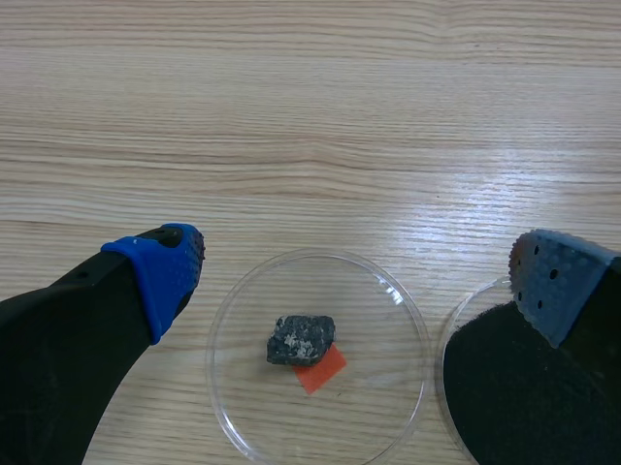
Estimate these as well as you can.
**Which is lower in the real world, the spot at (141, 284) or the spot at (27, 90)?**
the spot at (27, 90)

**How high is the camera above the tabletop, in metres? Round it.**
0.17 m

